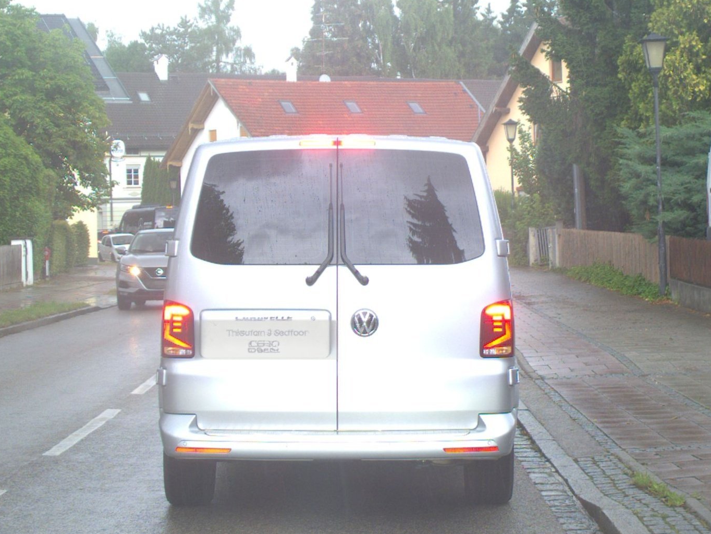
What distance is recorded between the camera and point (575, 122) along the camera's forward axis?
36.1 metres

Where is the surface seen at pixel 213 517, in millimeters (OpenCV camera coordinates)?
(-693, 1219, 8764)

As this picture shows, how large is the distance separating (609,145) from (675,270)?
19.2 feet

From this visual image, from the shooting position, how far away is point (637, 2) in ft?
114

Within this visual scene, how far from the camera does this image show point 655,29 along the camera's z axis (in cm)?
3340

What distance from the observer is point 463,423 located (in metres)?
8.67

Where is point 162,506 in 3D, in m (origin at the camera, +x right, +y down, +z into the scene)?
(-0.94, 1.16, 8.72)

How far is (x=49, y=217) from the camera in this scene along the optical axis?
163ft

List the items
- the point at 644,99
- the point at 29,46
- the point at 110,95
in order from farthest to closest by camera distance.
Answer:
1. the point at 110,95
2. the point at 29,46
3. the point at 644,99

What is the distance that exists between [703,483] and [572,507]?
5.54 feet

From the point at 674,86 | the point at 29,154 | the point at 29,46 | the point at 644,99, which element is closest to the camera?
the point at 674,86

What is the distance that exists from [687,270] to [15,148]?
24.9 metres

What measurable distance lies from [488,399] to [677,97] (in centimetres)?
2297

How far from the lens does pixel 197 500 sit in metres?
8.65

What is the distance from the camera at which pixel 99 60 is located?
57064 mm

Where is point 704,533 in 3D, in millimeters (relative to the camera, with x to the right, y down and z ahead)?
(1620, 1226, 8295)

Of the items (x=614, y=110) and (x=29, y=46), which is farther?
(x=29, y=46)

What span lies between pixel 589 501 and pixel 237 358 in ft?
6.07

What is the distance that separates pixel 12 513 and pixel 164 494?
4.40 feet

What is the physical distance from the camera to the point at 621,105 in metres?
34.5

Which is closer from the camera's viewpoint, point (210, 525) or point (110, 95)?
point (210, 525)

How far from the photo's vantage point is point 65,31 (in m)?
58.5

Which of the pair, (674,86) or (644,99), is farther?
(644,99)
